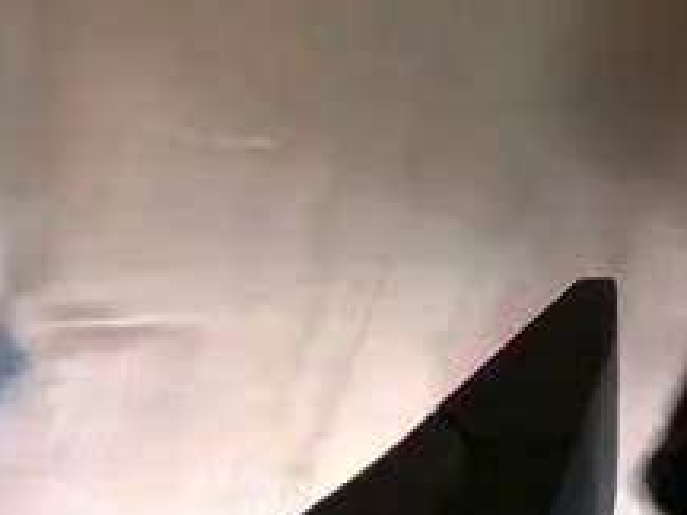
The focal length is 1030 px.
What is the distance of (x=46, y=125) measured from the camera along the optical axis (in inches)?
3.94

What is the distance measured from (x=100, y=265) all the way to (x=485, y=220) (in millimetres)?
37

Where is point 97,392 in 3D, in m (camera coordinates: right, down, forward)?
(-0.024, 0.013, 0.118)

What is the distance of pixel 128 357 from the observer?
0.379ft

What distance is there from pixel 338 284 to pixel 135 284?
0.019 meters

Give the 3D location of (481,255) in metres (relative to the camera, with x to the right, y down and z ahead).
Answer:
(0.015, 0.000, 0.111)

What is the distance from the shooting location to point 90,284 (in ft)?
0.362

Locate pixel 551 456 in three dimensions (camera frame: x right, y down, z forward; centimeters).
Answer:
(1.4, 1.3, 6.7)

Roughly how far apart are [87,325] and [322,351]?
0.023 m

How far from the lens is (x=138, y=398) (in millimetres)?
119

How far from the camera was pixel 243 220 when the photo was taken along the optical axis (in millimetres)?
107

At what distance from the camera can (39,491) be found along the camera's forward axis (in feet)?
0.410

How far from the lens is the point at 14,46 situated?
0.096 meters

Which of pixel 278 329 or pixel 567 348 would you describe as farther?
pixel 278 329

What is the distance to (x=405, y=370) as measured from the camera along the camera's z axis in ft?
0.390

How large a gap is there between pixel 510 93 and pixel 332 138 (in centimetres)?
1.8

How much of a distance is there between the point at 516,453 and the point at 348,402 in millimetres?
54

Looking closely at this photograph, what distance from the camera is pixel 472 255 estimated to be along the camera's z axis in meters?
0.110
